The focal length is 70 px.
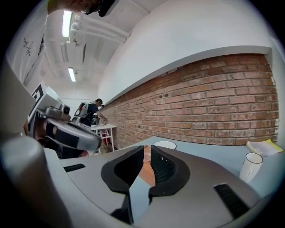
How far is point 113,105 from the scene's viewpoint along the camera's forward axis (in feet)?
5.92

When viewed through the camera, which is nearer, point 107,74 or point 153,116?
point 153,116

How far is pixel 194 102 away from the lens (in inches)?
18.08

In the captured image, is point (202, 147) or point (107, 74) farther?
point (107, 74)

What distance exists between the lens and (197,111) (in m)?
0.45

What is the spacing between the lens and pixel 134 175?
0.07 meters

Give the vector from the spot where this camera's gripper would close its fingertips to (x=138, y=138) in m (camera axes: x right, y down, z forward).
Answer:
(-0.091, 0.321, 0.869)

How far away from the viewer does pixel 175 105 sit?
22.77 inches

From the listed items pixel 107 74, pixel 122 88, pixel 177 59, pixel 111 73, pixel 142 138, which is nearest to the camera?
pixel 177 59

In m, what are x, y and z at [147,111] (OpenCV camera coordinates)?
(0.025, -0.025, 0.841)

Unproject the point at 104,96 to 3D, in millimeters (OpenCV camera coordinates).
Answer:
(-1414, -594, 2085)

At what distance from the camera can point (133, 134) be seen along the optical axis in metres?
1.07

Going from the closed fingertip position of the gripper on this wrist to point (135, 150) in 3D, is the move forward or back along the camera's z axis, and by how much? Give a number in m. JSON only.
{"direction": "back", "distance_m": 0.018}

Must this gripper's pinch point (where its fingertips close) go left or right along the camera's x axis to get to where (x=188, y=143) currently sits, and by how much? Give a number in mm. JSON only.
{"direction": "right", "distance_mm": 361}

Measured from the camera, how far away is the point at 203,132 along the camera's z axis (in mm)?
410

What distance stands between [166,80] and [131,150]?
70.9 centimetres

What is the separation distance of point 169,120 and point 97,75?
3.93 meters

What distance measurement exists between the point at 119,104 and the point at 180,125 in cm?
130.6

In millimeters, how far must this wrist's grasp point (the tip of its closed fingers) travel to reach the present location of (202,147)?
526

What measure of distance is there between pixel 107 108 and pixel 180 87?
2423 mm

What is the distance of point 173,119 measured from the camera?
59.6 cm

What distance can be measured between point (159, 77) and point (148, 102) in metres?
0.32

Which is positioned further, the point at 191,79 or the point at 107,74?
the point at 107,74

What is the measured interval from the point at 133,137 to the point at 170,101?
2.740 feet

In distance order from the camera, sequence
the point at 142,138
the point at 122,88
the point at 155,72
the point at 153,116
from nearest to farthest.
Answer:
the point at 155,72, the point at 153,116, the point at 142,138, the point at 122,88

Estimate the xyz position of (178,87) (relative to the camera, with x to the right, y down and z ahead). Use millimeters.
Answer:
(302, -235, 548)

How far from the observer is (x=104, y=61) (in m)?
1.95
